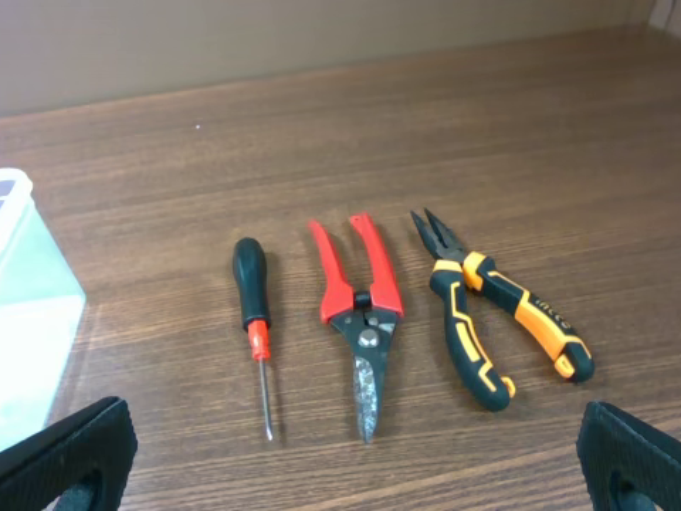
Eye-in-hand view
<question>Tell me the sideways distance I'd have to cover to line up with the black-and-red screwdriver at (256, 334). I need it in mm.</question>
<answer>61 mm left</answer>
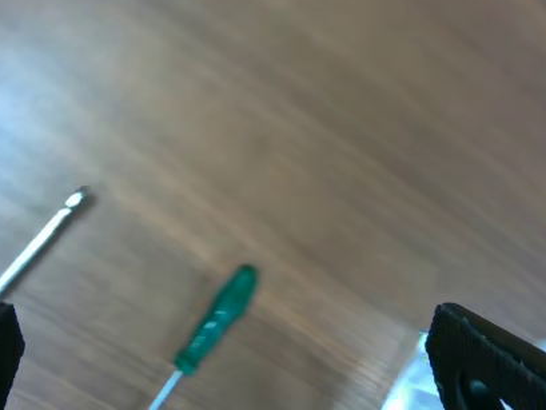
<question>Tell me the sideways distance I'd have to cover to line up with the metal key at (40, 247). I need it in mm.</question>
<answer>108 mm left</answer>
